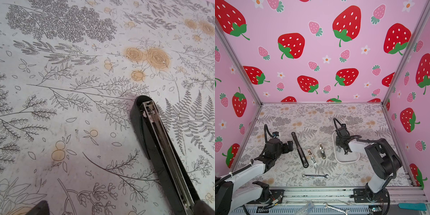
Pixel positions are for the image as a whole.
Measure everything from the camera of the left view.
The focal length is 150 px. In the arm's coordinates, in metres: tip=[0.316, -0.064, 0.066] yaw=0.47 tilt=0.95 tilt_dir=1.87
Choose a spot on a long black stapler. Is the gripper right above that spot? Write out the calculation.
Long black stapler: pixel (160, 145)
Where the gripper would land: (108, 207)
Error right in the picture: about 0.048 m
Error up in the picture: about 0.053 m
Picture right, in the arm's axes = (cos(yaw), sin(yaw)) = (cos(0.47), sin(0.47)) = (0.892, 0.453)
Picture up, in the arm's axes = (-sin(yaw), cos(yaw)) = (-0.453, 0.892)
Move = error right * picture right + error up * picture up = 0.048 * (0.892, 0.453) + 0.053 * (-0.453, 0.892) = (0.019, 0.069) m
Target = tip + move = (0.316, -0.064) + (0.019, 0.069) = (0.335, 0.005) m
Distance to move = sqrt(0.019^2 + 0.069^2) = 0.072 m
Lined up (within 0.02 m)? 0.072 >= 0.02, so no
